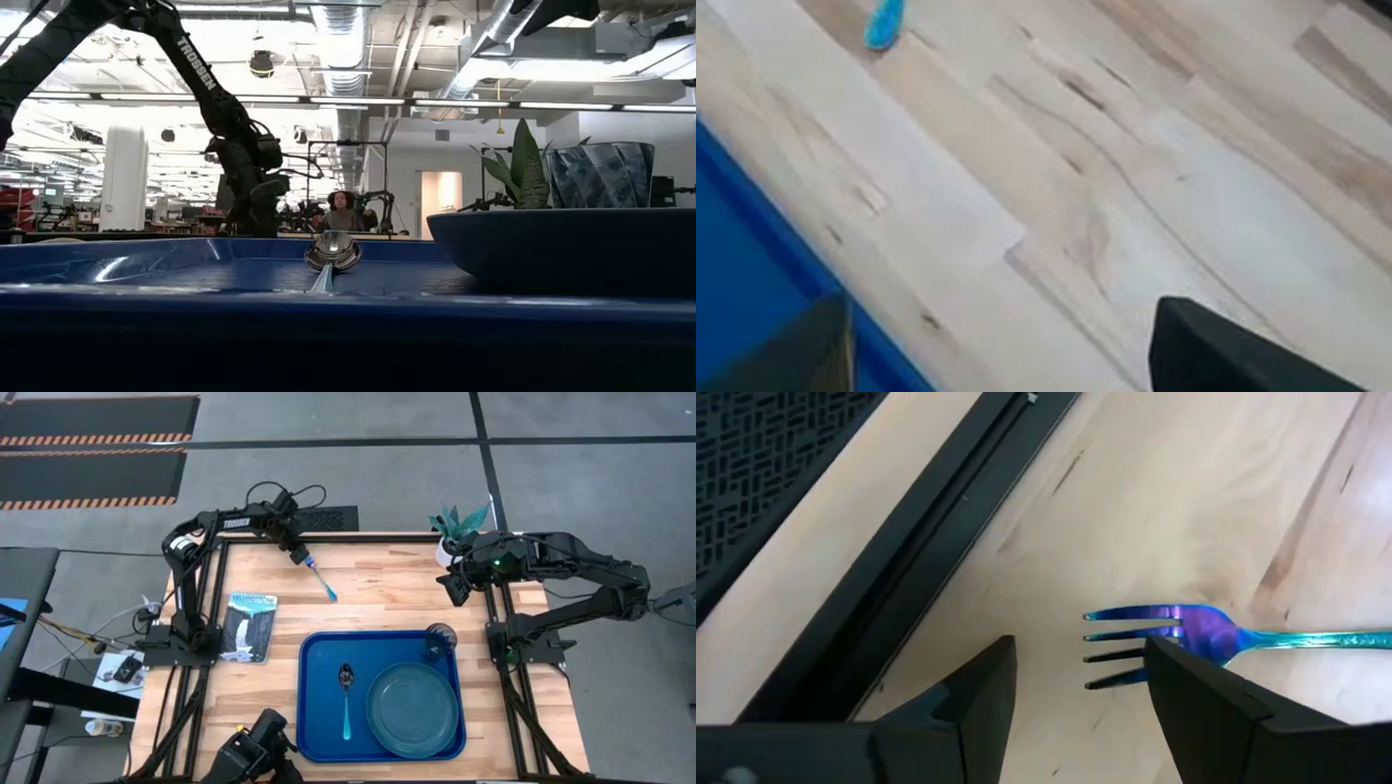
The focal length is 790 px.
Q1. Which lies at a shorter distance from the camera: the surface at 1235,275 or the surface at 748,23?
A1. The surface at 1235,275.

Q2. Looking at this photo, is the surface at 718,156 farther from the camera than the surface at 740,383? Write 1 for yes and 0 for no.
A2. 1

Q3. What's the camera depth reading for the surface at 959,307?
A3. 43.4 cm.

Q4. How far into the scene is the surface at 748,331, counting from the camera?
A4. 43.7 cm.

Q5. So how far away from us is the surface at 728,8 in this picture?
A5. 52.5 cm.

